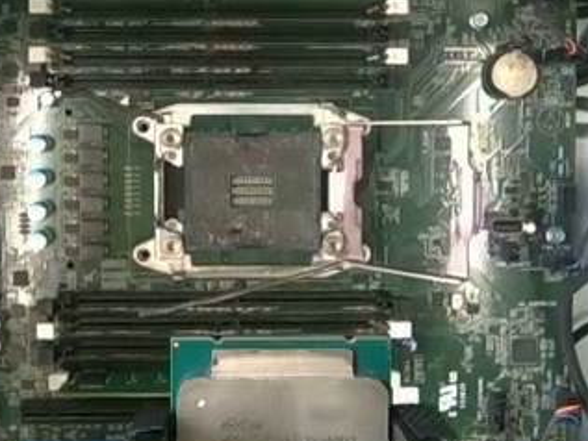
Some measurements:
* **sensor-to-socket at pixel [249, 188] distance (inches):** 13
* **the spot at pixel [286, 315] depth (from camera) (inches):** 13
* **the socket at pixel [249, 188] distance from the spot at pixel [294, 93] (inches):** 2
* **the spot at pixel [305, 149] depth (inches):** 13
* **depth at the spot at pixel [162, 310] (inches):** 13
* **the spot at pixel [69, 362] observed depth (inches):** 12
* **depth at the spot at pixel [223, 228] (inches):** 13
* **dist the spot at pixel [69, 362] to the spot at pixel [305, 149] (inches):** 5
